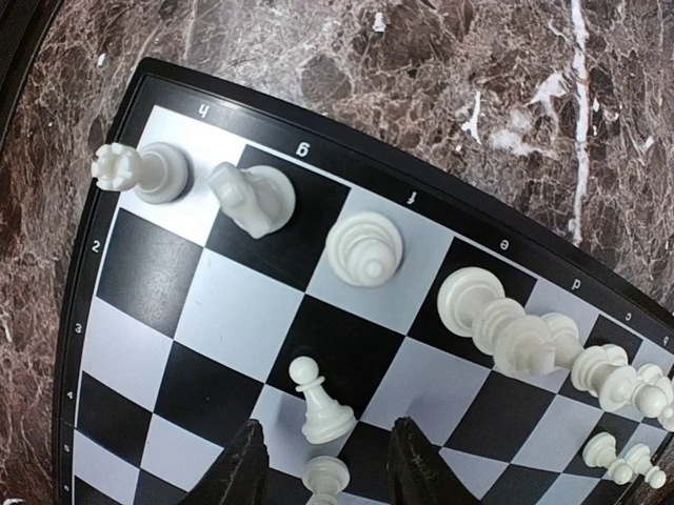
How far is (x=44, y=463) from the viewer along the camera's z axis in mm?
135

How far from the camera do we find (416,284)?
9.8 centimetres

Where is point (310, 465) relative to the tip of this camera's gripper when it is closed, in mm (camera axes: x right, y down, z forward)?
(-6, 17, 11)

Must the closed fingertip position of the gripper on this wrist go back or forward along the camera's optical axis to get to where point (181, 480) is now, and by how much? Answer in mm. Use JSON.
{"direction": "forward", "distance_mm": 18}

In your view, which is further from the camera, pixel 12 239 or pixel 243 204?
pixel 12 239

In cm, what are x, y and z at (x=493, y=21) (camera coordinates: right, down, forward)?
(6.0, -8.4, 10.2)

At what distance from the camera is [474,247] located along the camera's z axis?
0.10 metres

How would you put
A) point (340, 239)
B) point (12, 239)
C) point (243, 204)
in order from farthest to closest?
point (12, 239)
point (340, 239)
point (243, 204)

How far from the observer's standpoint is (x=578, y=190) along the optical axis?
0.360ft

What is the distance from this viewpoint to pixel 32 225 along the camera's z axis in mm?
116

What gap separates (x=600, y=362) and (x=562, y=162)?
0.07 metres

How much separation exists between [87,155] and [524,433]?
19.0 centimetres

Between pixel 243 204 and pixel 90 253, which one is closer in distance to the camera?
pixel 243 204

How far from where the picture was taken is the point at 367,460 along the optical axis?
0.11 metres

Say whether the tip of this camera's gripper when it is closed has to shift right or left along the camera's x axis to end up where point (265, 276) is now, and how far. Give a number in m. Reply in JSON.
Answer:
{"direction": "left", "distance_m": 0.017}

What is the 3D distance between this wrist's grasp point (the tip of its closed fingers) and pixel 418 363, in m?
0.03

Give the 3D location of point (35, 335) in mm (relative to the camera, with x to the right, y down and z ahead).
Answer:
(-132, 37, 123)

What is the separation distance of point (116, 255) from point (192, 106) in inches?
2.02

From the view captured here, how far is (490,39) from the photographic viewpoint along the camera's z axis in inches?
4.07

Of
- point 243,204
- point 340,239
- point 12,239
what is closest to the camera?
point 243,204

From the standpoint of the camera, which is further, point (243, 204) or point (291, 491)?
point (291, 491)

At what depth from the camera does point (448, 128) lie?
0.11m

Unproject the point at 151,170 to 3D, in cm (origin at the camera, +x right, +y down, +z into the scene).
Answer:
(-4.5, -2.1, 8.4)

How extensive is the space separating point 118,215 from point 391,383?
0.10 metres

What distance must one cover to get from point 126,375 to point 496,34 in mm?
176

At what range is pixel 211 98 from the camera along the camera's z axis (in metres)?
0.09

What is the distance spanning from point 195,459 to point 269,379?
47mm
